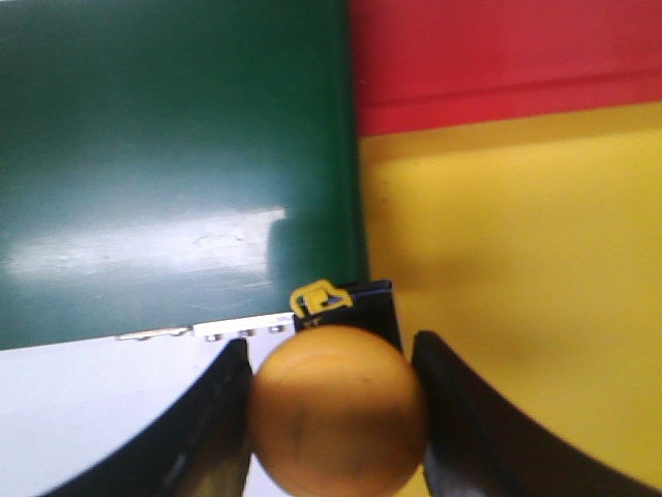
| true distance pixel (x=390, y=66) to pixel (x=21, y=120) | 18.5 centimeters |
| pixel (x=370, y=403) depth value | 9.5 centimeters |
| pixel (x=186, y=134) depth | 22.1 centimeters |
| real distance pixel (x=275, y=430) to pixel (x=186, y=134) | 15.8 centimeters |
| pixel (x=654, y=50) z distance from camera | 29.2 centimeters |
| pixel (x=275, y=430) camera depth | 9.4 centimeters |
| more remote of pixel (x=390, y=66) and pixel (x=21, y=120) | pixel (x=390, y=66) |
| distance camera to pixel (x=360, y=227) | 22.7 centimeters |
